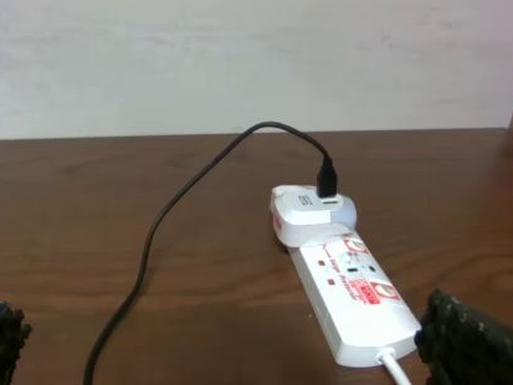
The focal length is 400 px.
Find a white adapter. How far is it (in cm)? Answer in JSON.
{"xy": [367, 319], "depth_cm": 27.9}
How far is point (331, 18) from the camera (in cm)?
56.2
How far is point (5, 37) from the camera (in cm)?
53.4
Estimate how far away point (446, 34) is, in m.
0.589
